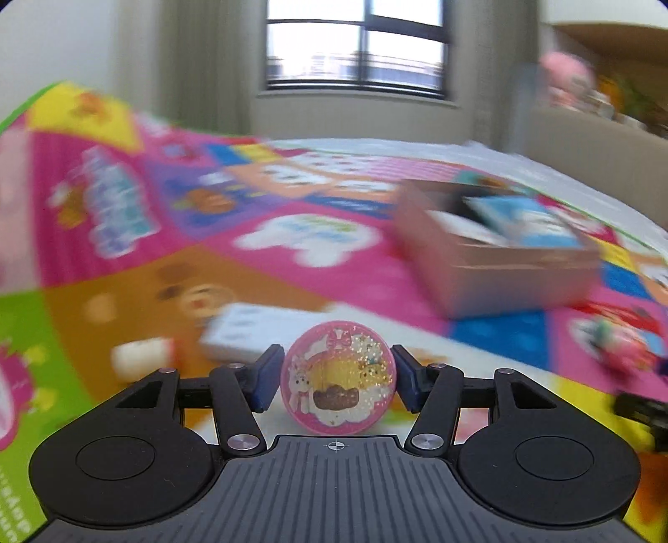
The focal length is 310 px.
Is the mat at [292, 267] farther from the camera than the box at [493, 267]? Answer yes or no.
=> Yes.
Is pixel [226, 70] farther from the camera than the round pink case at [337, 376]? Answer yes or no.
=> Yes.
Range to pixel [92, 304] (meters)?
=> 0.211 meters.
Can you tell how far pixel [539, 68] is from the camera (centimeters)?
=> 144.6 centimeters.
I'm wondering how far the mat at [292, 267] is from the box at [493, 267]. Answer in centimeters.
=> 18.7 centimeters.
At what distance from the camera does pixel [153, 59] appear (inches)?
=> 41.2 inches.
